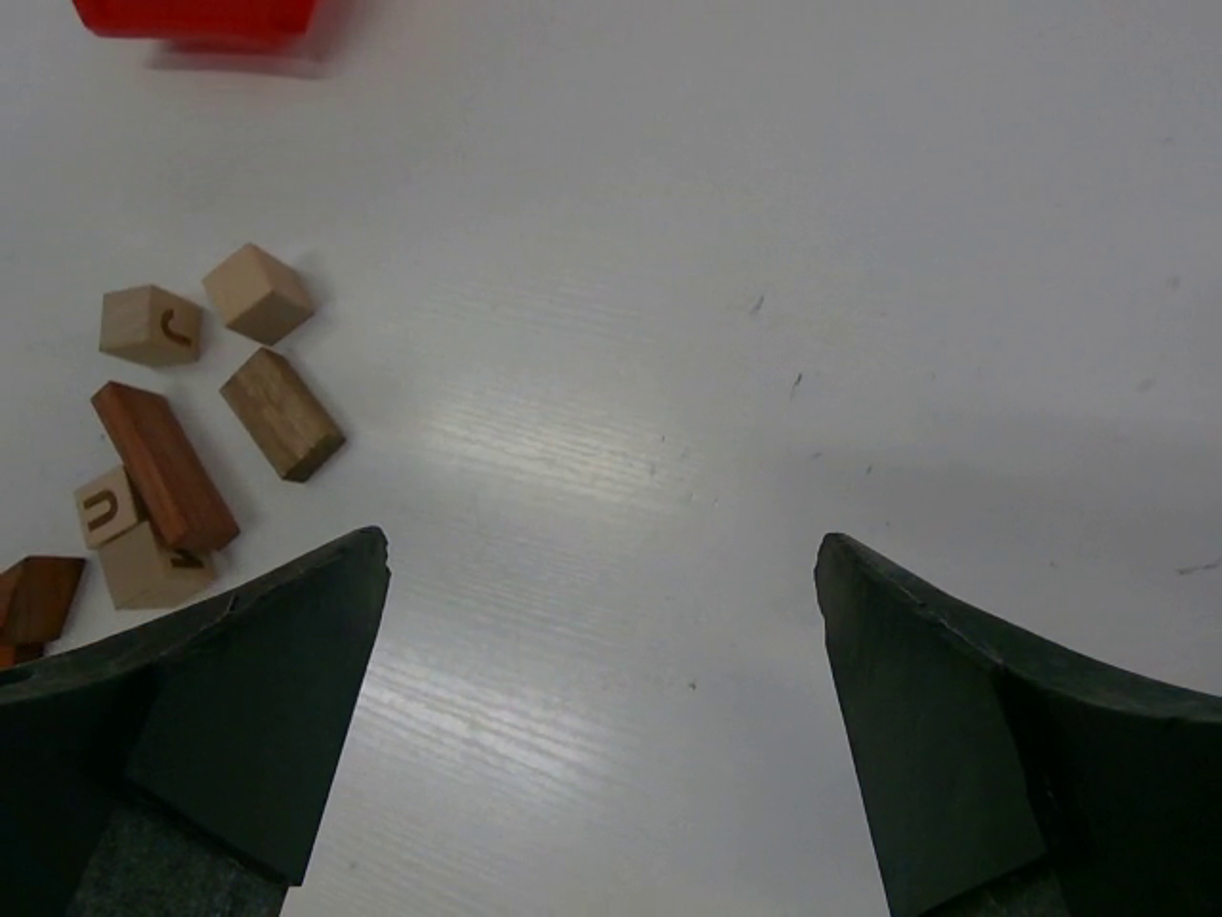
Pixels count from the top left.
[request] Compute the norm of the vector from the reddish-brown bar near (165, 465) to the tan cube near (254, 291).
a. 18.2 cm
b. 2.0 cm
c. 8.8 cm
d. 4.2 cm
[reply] c
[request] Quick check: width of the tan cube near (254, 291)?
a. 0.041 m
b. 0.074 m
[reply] a
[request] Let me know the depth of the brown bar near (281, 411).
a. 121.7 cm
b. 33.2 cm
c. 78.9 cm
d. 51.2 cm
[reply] b
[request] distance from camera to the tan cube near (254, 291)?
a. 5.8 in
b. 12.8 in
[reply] b
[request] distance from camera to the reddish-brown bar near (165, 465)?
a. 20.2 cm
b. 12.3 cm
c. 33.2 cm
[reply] c
